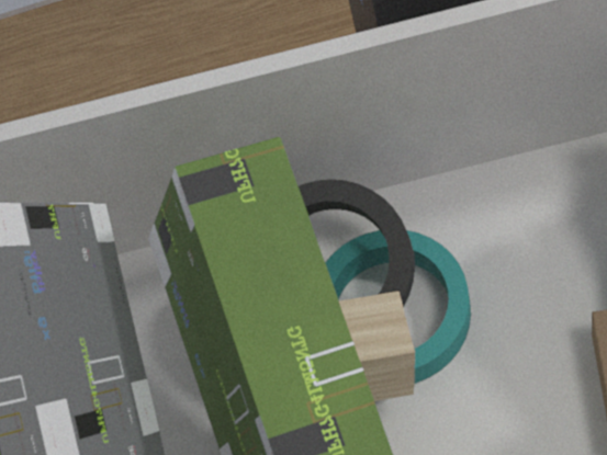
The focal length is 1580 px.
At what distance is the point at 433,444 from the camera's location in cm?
98.3

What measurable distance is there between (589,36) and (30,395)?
0.422m

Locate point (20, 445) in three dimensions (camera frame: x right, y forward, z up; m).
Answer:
(-0.129, 0.720, -0.100)

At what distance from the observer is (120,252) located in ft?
3.541

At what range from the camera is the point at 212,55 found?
2.295m

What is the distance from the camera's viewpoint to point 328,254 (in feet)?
3.463

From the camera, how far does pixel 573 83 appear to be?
3.294 ft

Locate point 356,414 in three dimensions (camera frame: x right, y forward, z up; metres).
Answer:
(0.027, 0.810, -0.096)

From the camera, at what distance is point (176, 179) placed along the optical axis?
2.725 feet

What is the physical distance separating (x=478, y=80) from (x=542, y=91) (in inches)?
2.01

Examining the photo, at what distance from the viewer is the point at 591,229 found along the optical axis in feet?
3.392

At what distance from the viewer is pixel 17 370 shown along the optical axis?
735mm

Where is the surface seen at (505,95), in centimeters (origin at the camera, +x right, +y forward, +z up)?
(12.8, 100.1, 8.3)

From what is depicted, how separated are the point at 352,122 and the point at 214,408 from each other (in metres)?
0.204

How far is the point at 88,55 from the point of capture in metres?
2.330
